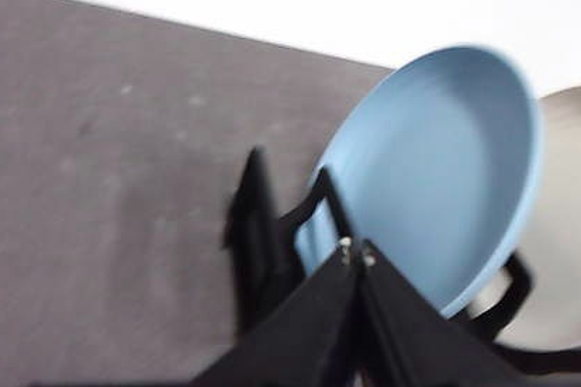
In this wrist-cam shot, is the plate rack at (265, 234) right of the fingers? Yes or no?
No

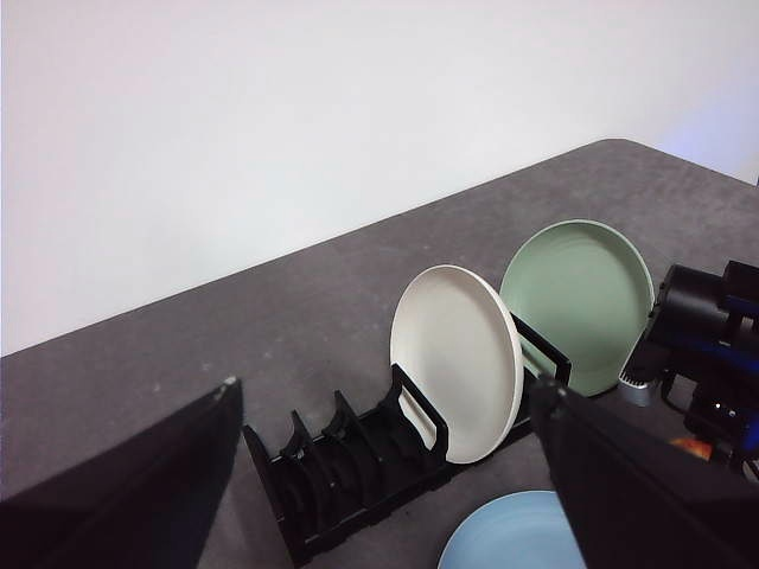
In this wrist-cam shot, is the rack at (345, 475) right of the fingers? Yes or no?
No

